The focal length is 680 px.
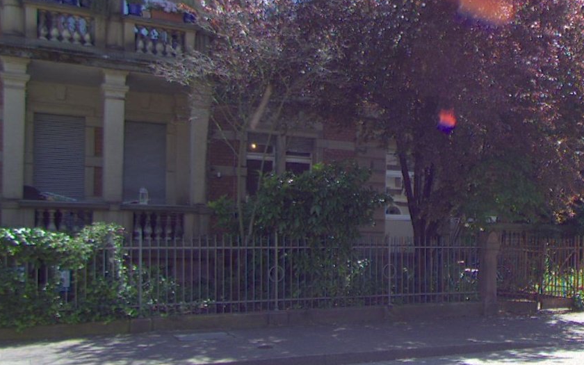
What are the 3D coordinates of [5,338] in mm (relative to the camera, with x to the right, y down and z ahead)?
(-3769, 2025, 9836)

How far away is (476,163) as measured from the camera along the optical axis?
11.7m

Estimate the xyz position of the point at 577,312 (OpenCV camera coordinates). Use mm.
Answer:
(5626, 2454, 12718)

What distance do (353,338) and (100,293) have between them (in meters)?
3.68

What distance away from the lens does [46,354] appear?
355 inches

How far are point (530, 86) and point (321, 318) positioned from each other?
5.32 metres

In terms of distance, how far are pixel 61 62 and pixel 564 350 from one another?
34.3ft

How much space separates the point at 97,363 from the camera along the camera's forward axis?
838 centimetres

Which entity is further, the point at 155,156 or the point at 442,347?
the point at 155,156

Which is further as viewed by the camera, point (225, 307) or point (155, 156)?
point (155, 156)

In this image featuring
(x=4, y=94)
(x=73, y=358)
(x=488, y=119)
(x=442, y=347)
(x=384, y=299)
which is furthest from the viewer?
(x=4, y=94)

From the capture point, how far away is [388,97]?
11.4 metres

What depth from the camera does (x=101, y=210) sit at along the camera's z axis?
1426 cm

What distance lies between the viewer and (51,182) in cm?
1602

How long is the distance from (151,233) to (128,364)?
634 centimetres

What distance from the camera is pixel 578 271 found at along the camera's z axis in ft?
44.5

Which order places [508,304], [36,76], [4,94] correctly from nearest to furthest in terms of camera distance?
[508,304]
[4,94]
[36,76]

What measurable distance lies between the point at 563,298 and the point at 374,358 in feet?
20.8

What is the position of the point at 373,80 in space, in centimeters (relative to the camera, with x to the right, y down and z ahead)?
(129, -152, 1066)

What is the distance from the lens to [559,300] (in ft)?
43.7

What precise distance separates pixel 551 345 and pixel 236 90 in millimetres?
6399

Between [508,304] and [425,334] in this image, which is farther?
[508,304]

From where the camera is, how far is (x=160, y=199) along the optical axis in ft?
54.5
